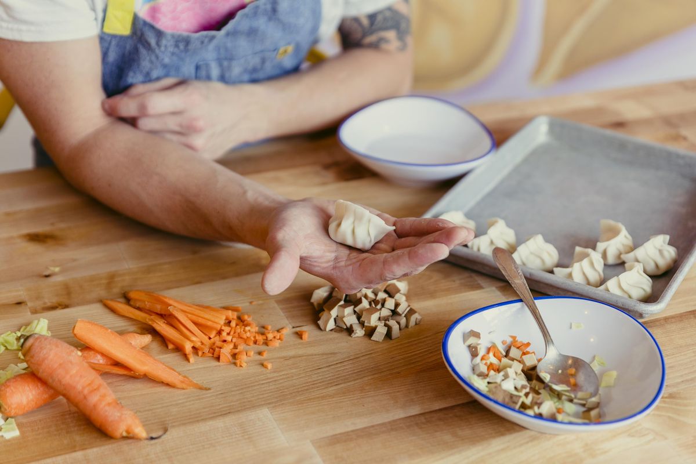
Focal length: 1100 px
Question: Please tell me the depth of the pleated dumpling at (356, 226) as seen from the camera.
1. 961 mm
2. 541 mm
3. 304 mm
Answer: 1

Question: Give the depth of the white enamel bowl at (582, 342) relative to the camera.
1. 495 mm
2. 927 mm
Answer: 2

